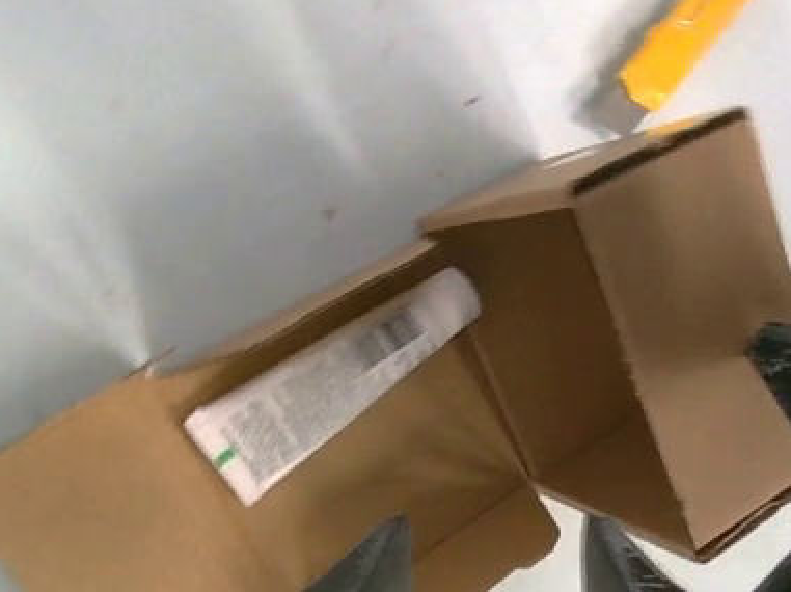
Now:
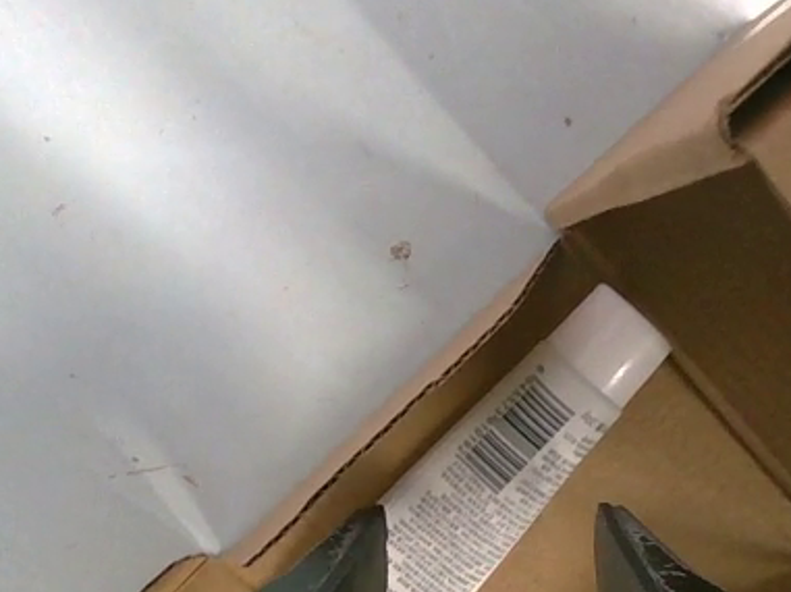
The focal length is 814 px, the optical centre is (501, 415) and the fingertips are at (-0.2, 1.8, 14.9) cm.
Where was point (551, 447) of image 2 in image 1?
[405, 350]
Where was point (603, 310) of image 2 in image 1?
[445, 283]
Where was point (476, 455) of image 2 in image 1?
[358, 345]
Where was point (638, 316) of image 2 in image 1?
[464, 292]
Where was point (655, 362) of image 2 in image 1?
[471, 318]
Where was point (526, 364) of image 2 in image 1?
[396, 300]
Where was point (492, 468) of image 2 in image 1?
[366, 355]
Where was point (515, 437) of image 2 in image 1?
[386, 339]
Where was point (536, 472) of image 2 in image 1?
[391, 364]
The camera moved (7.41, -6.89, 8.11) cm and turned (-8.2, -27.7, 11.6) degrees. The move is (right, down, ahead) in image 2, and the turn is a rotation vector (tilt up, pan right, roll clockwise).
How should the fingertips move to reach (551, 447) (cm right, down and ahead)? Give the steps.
In image 1: (405, 350)
Lens distortion: small
With the camera's turn undone = (405, 350) rotated by (8.2, 27.7, -11.6) degrees = (788, 201)
Shift in y = 201 − 447 = -246 px
Pixels from centre = 201 − 415 = -214 px
Depth = (focal length × move down − pixels from centre × move ahead) / shift = (814 × (-6.89) − (-214) × 8.11) / (-246) = (-5608.46 − (-1735.54)) / (-246) = -3872.92 / (-246) = 15.7 cm
Right of the camera = (x − centre x) × depth / focal length = (551 − 501) × 15.7 / 814 = 1.0 cm
Down from the camera = (y − centre y) × depth / focal length = (447 − 415) × 15.7 / 814 = 0.6 cm
From the fingertips = (right, down, depth) − fingertips = (1.0, 0.6, 15.7) − (-0.2, 1.8, 14.9) = (1.2, -1.2, 0.8) cm
Between the fingers? maybe
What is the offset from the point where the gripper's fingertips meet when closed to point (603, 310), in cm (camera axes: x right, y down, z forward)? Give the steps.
In image 1: (445, 283)
Lens distortion: small
With the camera's turn undone = (445, 283) rotated by (8.2, 27.7, -11.6) degrees = (819, 114)
Shift in x = 819 − 603 = 216 px
Pixels from centre = 819 − 501 = 318 px
Depth = (focal length × move right − pixels from centre × move ahead) / shift = (814 × 7.41 − 318 × 8.11) / 216 = (6031.74 − 2578.98) / 216 = 3452.76 / 216 = 16.0 cm
Right of the camera = (x − centre x) × depth / focal length = (603 − 501) × 16.0 / 814 = 2.0 cm
Down from the camera = (y − centre y) × depth / focal length = (310 − 415) × 16.0 / 814 = -2.1 cm
From the fingertips = (right, down, depth) − fingertips = (2.0, -2.1, 16.0) − (-0.2, 1.8, 14.9) = (2.2, -3.9, 1.1) cm
Between the fingers? no
